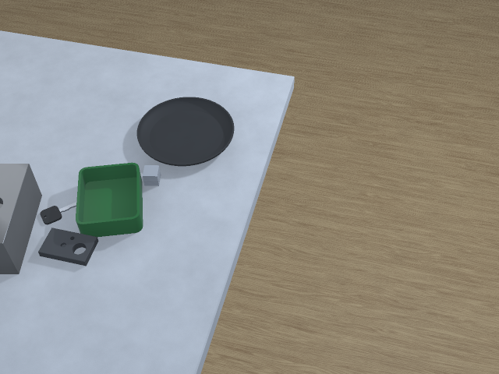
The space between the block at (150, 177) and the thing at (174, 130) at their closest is 1.2 cm.
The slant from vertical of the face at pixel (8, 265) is 0 degrees.
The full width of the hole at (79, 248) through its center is 1.9 cm.
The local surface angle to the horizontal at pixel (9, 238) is 90 degrees.
